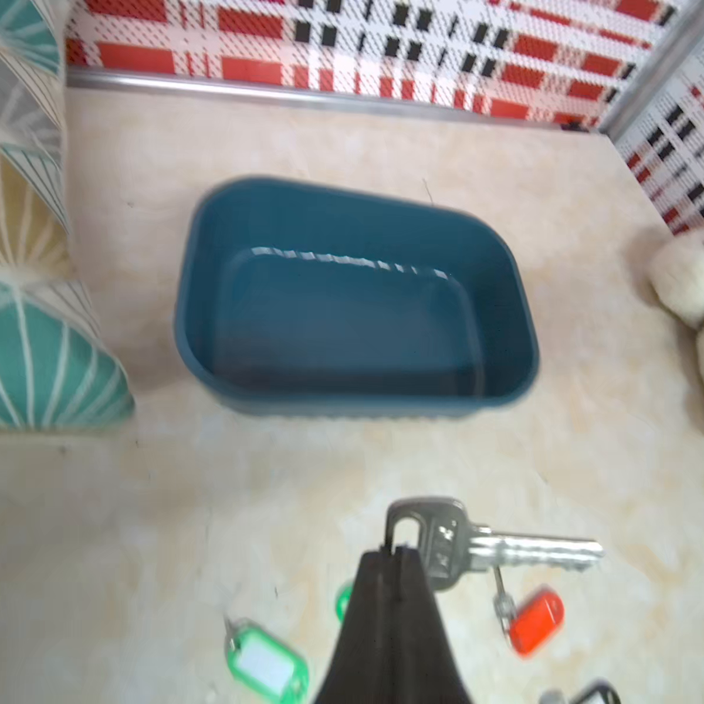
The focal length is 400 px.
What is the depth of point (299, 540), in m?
0.254
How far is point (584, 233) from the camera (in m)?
0.493
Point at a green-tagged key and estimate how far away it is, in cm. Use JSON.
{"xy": [267, 666], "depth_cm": 21.9}
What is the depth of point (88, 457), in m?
0.240
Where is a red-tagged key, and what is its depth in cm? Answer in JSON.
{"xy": [537, 622], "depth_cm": 26.9}
